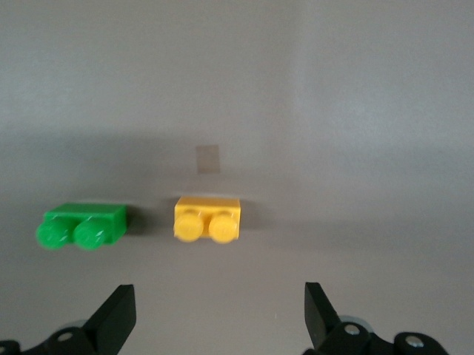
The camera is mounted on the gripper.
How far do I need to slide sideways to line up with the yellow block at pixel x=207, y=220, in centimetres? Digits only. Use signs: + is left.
+2.0
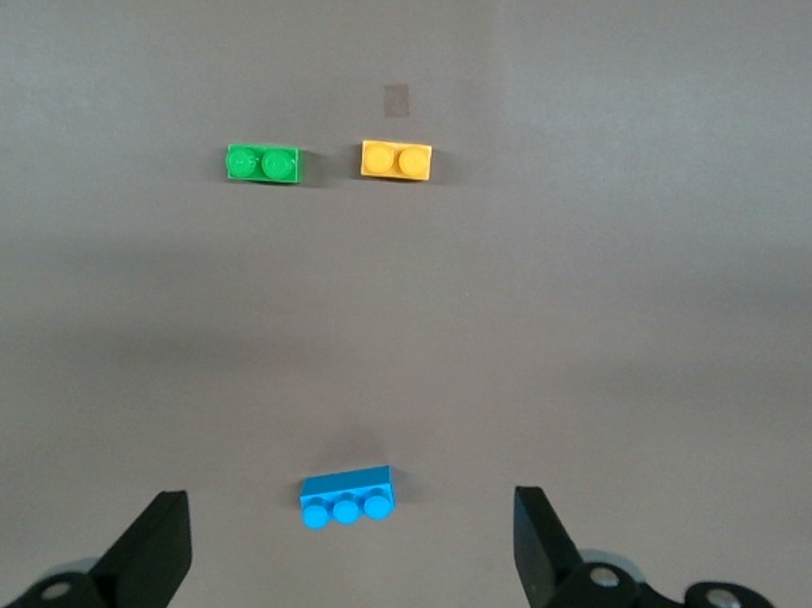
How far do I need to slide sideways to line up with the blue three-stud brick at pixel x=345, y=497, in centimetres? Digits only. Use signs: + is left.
+3.5
